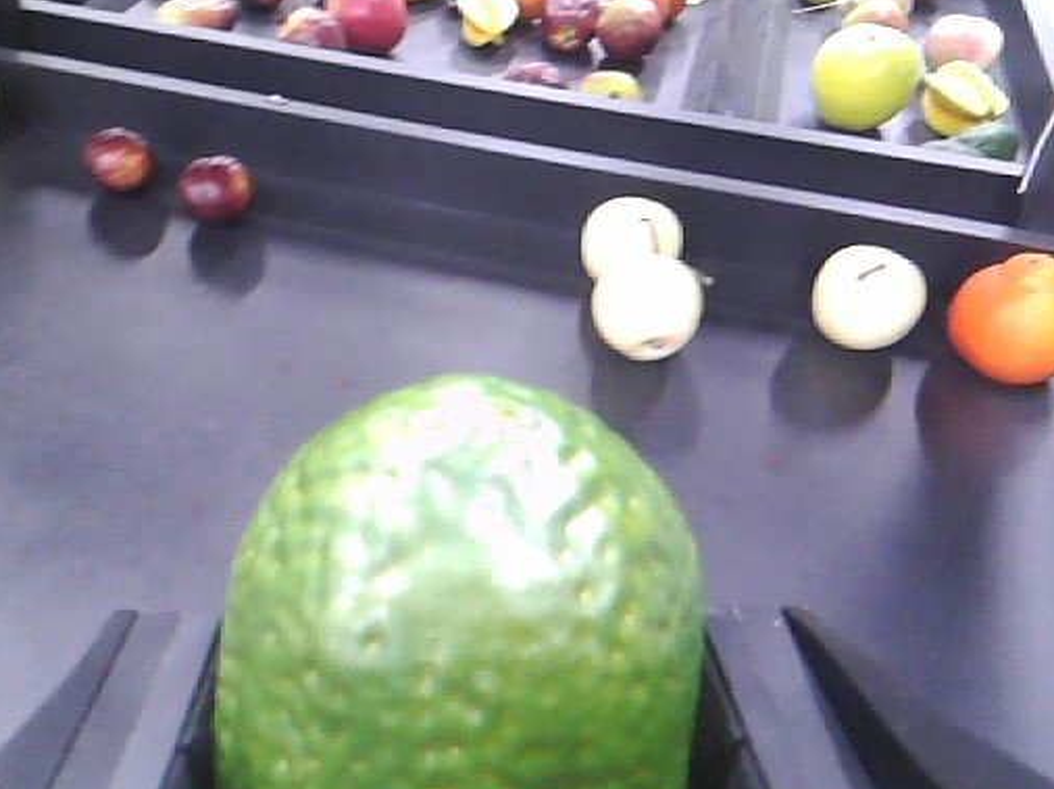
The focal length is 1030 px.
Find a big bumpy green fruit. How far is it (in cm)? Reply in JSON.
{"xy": [465, 621], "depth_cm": 9.8}
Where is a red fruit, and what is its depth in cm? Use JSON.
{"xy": [367, 1], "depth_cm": 117.7}
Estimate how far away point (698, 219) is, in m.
0.93
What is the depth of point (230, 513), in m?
0.68
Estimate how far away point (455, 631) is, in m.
0.10
